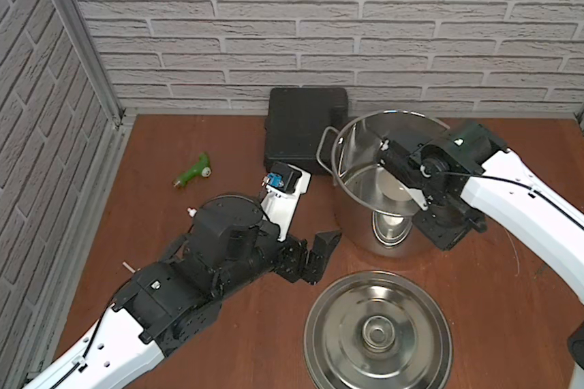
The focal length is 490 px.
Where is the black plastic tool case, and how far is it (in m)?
(297, 117), 1.160 m
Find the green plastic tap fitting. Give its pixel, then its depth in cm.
(201, 167), 109.7 cm
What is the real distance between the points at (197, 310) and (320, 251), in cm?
17.8
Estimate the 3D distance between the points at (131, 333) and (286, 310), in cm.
47.1
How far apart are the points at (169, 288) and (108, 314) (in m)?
0.06
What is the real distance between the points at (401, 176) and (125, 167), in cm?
74.3
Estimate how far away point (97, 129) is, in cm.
120.2
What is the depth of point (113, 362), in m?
0.45
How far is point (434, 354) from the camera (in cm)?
86.1
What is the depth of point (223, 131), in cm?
120.2
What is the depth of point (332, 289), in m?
0.94
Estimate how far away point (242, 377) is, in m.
0.84
